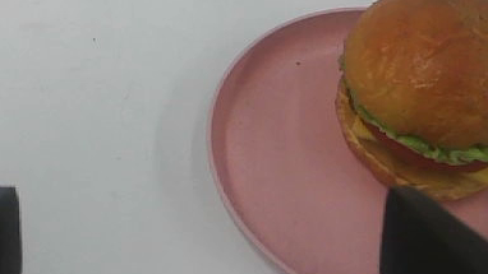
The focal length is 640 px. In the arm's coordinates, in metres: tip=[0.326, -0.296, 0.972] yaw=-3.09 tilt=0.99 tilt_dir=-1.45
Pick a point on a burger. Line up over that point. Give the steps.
Burger: pixel (443, 87)
Spot straight below the gripper: below the image
Offset right in the image ≈ 0.113 m
Offset up in the image ≈ 0.134 m
Image right, in the arm's axes = (cos(yaw), sin(yaw)) = (cos(-3.09), sin(-3.09)) = (-0.999, -0.052)
Image up, in the arm's axes = (-sin(yaw), cos(yaw)) = (0.052, -0.999)
Move = offset right · image right + offset up · image up = 0.113 · (-0.999, -0.052) + 0.134 · (0.052, -0.999) = (-0.106, -0.140) m
New position = tip + move = (0.326, -0.296) + (-0.106, -0.140) = (0.220, -0.436) m
Length of the move = √((-0.106)² + (-0.140)²) = 0.176 m
Lined up before the move (within 0.02 m)? 0.176 ≥ 0.02, so no
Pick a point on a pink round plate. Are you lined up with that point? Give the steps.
Pink round plate: pixel (280, 166)
Spot straight below the gripper: below the image
Offset right in the image ≈ 0.032 m
Offset up in the image ≈ 0.132 m
Image right, in the arm's axes = (cos(yaw), sin(yaw)) = (cos(-3.09), sin(-3.09)) = (-0.999, -0.052)
Image up, in the arm's axes = (-sin(yaw), cos(yaw)) = (0.052, -0.999)
Move = offset right · image right + offset up · image up = 0.032 · (-0.999, -0.052) + 0.132 · (0.052, -0.999) = (-0.025, -0.134) m
New position = tip + move = (0.326, -0.296) + (-0.025, -0.134) = (0.301, -0.430) m
Length of the move = √((-0.025)² + (-0.134)²) = 0.136 m
Lined up (within 0.02 m)? 0.136 ≥ 0.02, so no
